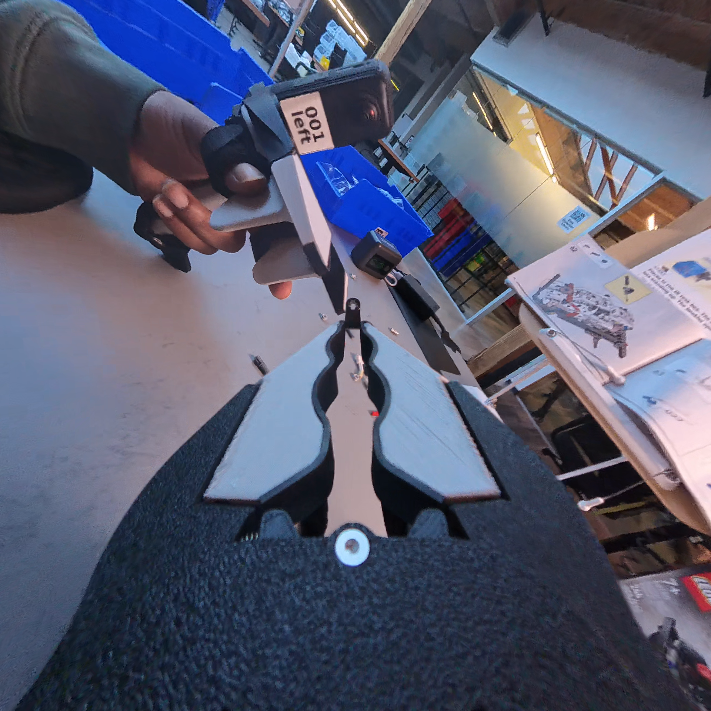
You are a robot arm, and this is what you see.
> Tell me how far into the scene the spot at pixel [547, 402] sits, measured from the camera.
3497 millimetres
> Tell me how far into the scene the spot at pixel [705, 45] sits, measured from the camera.
2940 millimetres
> Tell me how far into the scene the spot at pixel [18, 328] sits, measured from the camera.
152 millimetres
